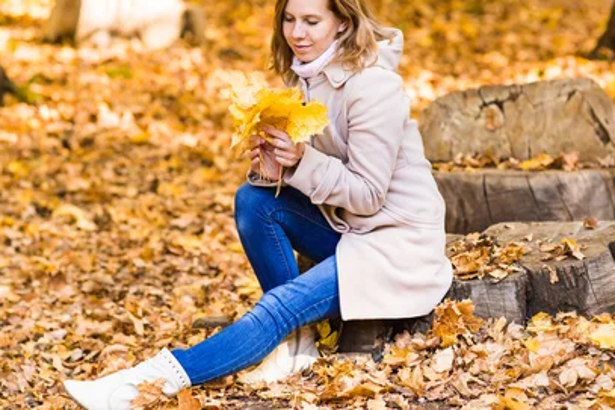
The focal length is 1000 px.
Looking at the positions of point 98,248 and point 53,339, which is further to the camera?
point 98,248

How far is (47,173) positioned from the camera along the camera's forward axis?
7.26m

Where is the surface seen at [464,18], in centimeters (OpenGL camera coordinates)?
(188, 223, -1199)

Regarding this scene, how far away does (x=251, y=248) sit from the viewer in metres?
4.08

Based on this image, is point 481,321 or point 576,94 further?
point 576,94

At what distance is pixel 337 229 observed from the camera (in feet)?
13.1

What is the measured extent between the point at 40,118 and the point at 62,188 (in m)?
1.47

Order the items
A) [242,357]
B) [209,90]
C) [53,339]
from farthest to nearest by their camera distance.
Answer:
[209,90], [53,339], [242,357]

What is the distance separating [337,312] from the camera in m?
4.02

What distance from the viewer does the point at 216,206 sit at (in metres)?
6.76

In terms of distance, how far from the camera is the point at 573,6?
502 inches

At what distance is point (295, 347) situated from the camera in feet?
13.4

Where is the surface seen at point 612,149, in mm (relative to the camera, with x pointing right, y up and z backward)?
(1702, 313, -5623)

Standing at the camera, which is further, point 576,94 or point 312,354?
point 576,94

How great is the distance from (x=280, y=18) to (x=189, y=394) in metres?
1.50

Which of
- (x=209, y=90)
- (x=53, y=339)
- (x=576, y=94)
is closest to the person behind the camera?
(x=53, y=339)

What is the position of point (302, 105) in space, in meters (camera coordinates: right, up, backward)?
(-0.02, 0.37, -3.74)

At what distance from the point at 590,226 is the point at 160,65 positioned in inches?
240

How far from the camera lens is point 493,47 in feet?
35.8

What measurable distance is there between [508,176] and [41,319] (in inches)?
99.9

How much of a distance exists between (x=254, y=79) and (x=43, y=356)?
1.84 meters

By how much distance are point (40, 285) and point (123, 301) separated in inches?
23.4

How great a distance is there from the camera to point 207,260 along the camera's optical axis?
591cm
